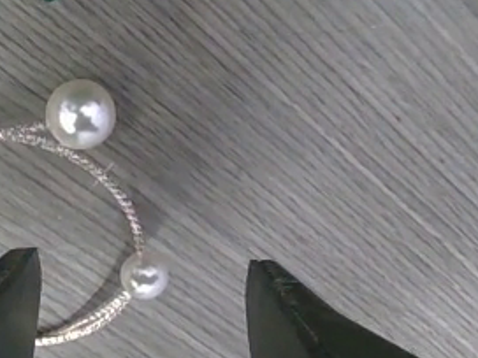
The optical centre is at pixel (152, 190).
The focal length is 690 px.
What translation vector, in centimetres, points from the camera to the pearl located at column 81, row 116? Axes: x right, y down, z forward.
-1.5, -1.6, 14.8

